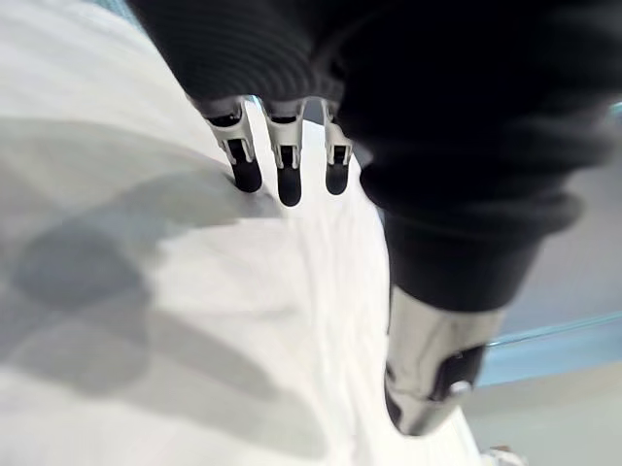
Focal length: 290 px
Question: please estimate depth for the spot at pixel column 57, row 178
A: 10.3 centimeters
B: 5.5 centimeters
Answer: A

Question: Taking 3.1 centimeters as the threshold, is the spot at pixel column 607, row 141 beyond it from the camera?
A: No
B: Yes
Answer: B

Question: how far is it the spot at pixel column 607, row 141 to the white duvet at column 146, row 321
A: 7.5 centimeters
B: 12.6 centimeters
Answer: B

